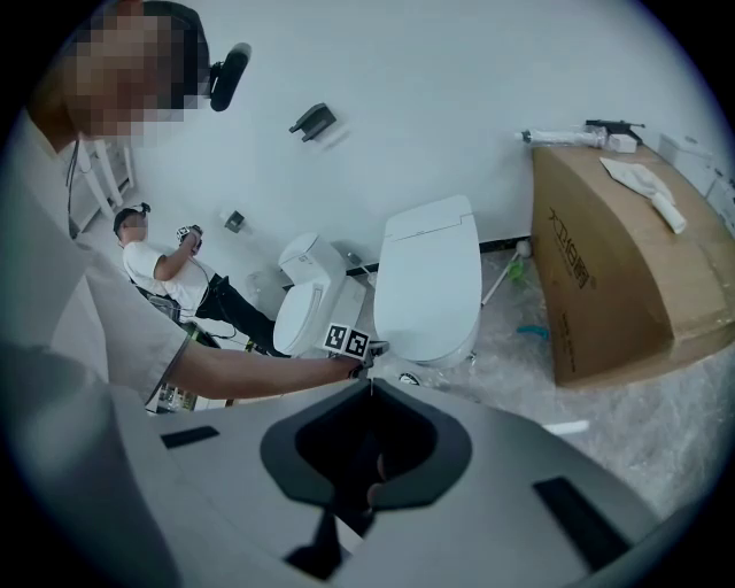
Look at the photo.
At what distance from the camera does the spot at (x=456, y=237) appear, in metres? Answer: 0.574 metres
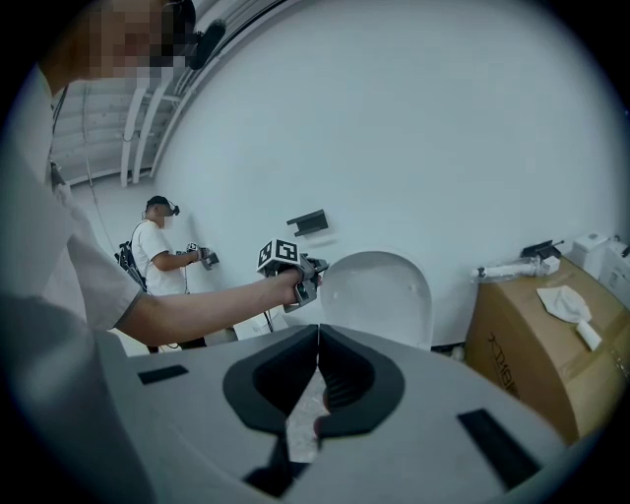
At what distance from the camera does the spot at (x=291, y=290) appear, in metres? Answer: 0.318 metres
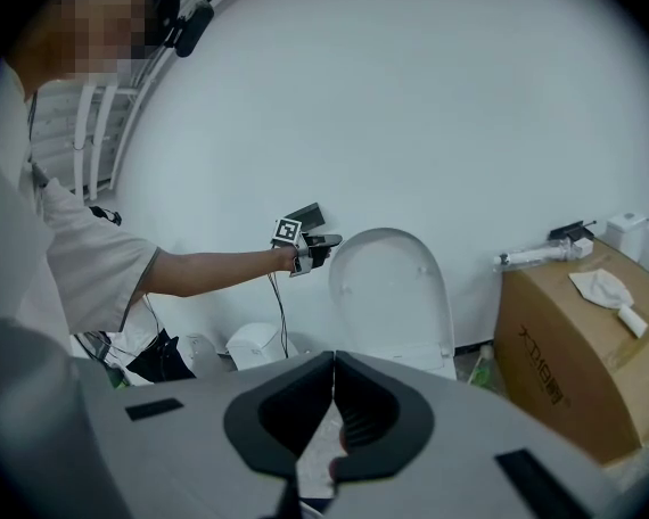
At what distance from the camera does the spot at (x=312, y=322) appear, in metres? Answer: 1.025 metres
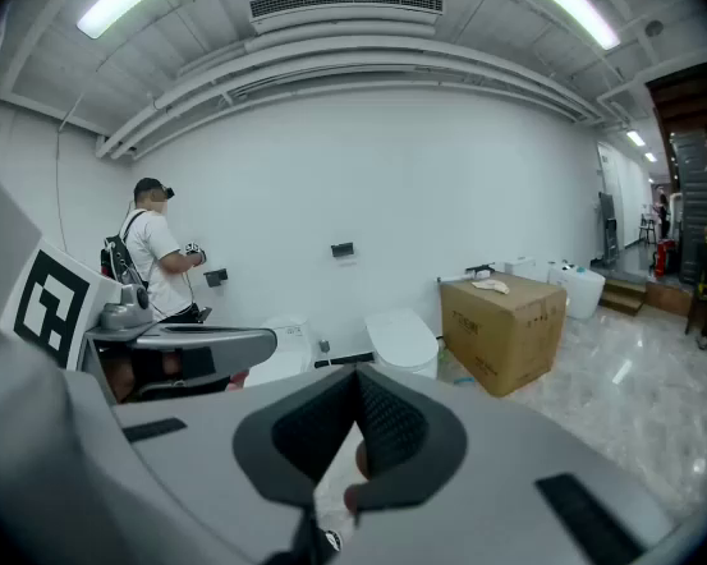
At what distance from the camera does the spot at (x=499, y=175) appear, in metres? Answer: 1.477 metres
